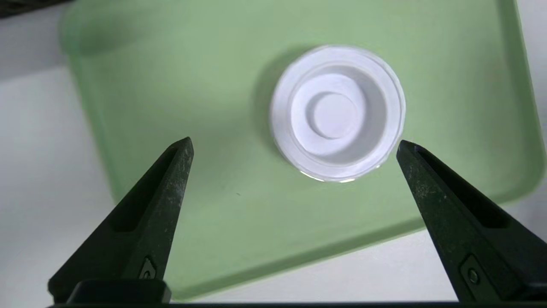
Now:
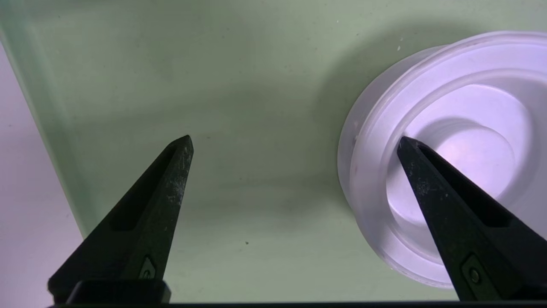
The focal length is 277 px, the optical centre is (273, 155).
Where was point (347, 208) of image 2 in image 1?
[278, 158]
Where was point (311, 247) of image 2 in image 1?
[260, 187]
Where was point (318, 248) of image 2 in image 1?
[264, 188]
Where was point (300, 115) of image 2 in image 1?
[242, 103]
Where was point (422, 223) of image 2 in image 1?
[318, 153]
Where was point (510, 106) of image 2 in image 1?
[346, 82]
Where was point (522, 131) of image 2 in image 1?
[356, 95]
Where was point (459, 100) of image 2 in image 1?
[321, 82]
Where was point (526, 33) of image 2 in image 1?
[337, 46]
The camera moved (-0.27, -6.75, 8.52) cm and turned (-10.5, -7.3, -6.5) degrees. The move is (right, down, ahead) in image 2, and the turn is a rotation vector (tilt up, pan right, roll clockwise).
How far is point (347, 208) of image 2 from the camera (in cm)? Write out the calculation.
In image 1: (278, 158)
Lens distortion: small
Without the rotation = (278, 158) rotated by (10.5, 7.3, 6.5) degrees = (316, 109)
Parallax in y = 109 - 208 = -99 px
Pixels from centre = 109 - 155 = -46 px
Depth = (focal length · move down - pixels from centre · move ahead) / parallax = (277 · (-6.75) - (-46) · 8.52) / (-99) = (-1869.75 - (-391.92)) / (-99) = -1477.83 / (-99) = 14.9 cm
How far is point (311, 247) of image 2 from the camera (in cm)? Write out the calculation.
In image 1: (260, 187)
Lens distortion: small
Without the rotation = (260, 187) rotated by (10.5, 7.3, 6.5) degrees = (295, 136)
Parallax in y = 136 - 247 = -111 px
Pixels from centre = 136 - 155 = -19 px
Depth = (focal length · move down - pixels from centre · move ahead) / parallax = (277 · (-6.75) - (-19) · 8.52) / (-111) = (-1869.75 - (-161.88)) / (-111) = -1707.87 / (-111) = 15.4 cm
